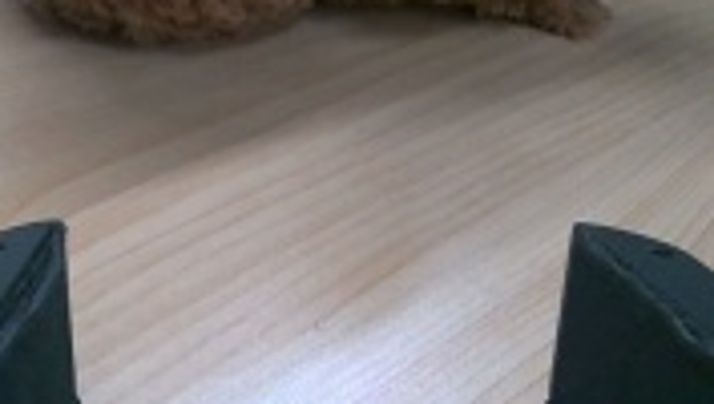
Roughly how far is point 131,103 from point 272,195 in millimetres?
55

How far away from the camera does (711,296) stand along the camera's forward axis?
0.091 metres

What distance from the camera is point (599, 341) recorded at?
4.02 inches

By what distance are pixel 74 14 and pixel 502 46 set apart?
16.3 cm

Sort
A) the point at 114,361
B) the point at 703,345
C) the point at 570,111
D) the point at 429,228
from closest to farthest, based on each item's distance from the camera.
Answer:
the point at 703,345 → the point at 114,361 → the point at 429,228 → the point at 570,111

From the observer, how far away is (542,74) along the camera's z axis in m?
0.345

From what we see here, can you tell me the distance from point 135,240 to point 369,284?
0.212 ft

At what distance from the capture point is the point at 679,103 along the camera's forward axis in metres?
0.356

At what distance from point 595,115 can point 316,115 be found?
0.108 metres

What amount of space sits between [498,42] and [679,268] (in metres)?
0.262

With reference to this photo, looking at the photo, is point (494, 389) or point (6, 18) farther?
point (6, 18)

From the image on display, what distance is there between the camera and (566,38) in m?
0.369

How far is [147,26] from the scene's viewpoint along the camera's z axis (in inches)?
10.86

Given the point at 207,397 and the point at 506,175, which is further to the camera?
the point at 506,175

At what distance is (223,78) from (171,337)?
10.8 centimetres

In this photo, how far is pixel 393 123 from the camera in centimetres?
29.8

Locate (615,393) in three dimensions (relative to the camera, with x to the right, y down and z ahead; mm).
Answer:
(28, 21, 98)

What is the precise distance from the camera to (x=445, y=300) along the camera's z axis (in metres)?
0.246

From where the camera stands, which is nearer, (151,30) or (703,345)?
(703,345)

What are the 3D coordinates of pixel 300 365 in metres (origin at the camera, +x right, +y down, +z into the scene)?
(-0.014, 0.041, 0.216)

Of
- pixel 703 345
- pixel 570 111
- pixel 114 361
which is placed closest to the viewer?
pixel 703 345

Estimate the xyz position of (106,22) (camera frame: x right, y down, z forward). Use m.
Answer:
(-0.079, -0.056, 0.276)

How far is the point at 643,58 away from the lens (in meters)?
0.373
